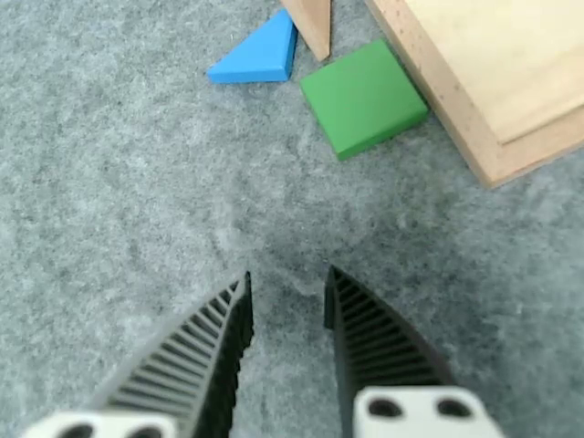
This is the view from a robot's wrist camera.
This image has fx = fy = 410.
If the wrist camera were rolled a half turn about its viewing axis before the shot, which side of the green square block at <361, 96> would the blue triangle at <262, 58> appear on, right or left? right
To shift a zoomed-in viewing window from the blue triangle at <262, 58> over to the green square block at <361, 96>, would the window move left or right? right
